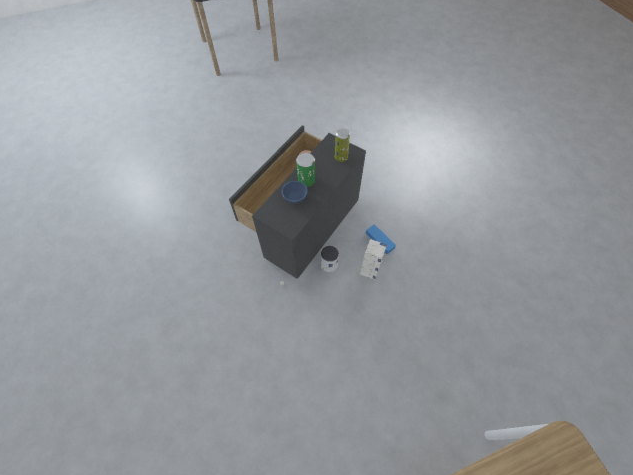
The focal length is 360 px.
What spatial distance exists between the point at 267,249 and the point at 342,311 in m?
0.400

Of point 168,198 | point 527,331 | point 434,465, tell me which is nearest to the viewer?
point 434,465

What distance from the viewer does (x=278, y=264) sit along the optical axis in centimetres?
156.4

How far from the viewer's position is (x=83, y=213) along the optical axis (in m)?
1.739

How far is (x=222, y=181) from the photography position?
183.5 cm

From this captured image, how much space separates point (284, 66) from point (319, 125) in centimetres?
57.4

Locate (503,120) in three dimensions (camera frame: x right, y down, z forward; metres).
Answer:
(1.052, -0.658, 2.048)

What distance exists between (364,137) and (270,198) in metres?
0.855

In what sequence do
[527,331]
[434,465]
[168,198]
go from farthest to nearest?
[168,198] → [527,331] → [434,465]

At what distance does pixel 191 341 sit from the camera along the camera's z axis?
4.690ft

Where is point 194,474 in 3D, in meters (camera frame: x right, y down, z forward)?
(-0.405, 0.786, 1.208)

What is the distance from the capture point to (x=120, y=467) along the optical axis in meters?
1.218

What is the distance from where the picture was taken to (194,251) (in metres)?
1.633

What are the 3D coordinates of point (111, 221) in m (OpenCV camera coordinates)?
(-0.968, -0.076, 1.716)

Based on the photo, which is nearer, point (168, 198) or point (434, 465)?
point (434, 465)

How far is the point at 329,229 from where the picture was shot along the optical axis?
5.244 feet

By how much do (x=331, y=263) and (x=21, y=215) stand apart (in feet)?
4.935

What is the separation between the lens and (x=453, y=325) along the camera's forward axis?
145.8cm

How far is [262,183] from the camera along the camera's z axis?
150.0 cm

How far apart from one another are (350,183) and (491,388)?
0.945 m

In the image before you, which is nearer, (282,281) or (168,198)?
(282,281)

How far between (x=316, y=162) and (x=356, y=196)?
332mm

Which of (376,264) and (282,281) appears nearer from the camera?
(376,264)
